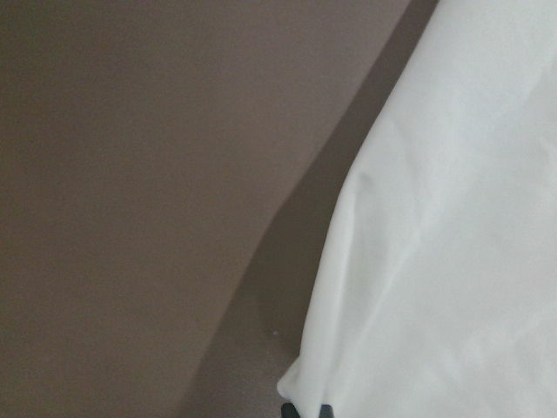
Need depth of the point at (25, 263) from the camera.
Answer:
7.1 inches
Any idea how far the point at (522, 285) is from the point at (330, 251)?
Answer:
3.9 inches
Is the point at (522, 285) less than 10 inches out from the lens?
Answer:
yes
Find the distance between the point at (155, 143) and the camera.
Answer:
7.3 inches
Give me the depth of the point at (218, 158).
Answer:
7.3 inches
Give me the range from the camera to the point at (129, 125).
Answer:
7.2 inches
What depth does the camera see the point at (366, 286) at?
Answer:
7.2 inches
